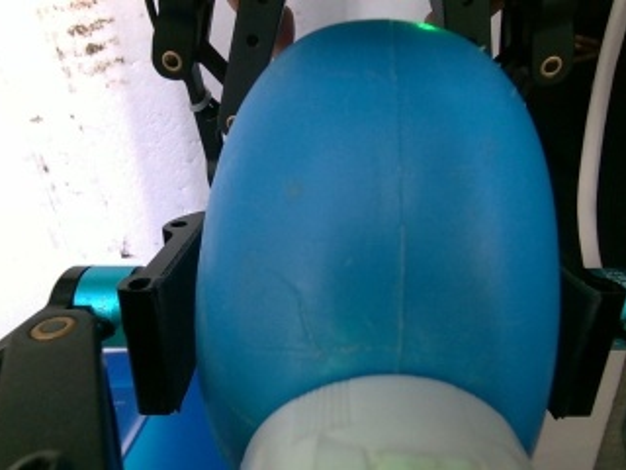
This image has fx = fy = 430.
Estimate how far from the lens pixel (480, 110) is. Around 2.4 inches.
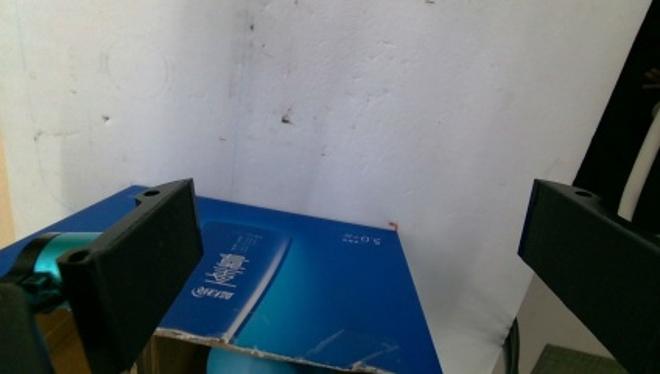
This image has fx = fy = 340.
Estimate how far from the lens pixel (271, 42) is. Around 10.5 inches.
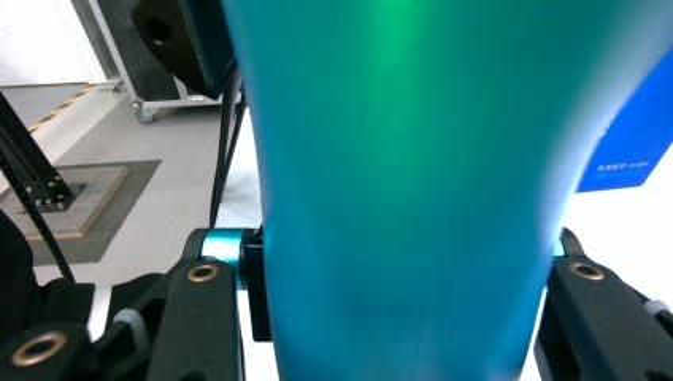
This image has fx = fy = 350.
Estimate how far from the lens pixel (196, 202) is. Around 63.2 inches.
